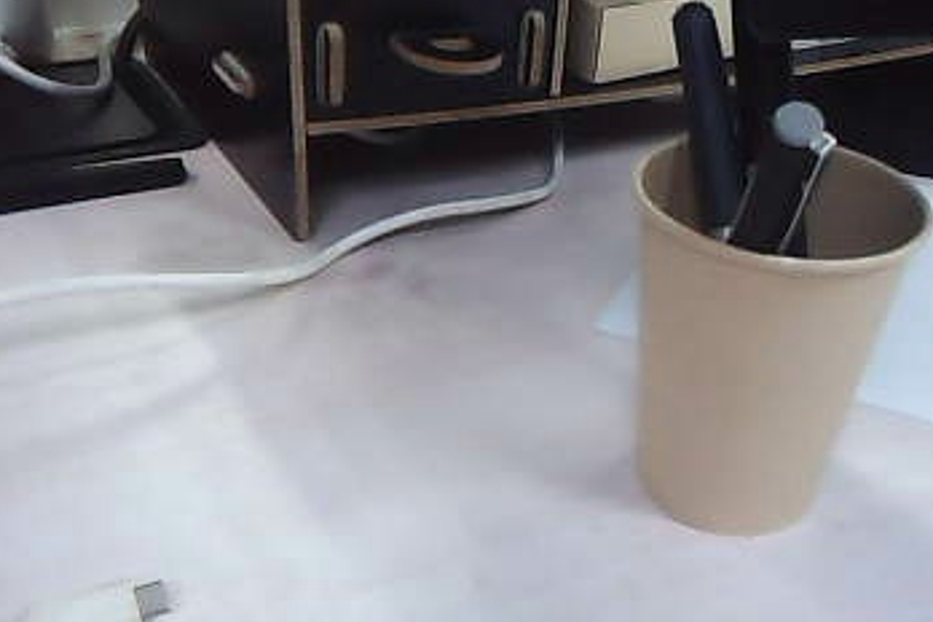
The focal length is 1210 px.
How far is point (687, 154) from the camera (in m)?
0.322
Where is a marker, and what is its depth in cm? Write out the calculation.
Position in the image: (797, 143)
Endpoints: (754, 167), (813, 192)
Span in the image = √((813 − 754)² + (192 − 167)²) = 64 px
Real span ≈ 1.4 cm
Distance = focal length × real span / span in the image = 1210 × 1.4 / 64 = 26.5 cm
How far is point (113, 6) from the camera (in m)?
0.581
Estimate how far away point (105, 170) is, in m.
0.470
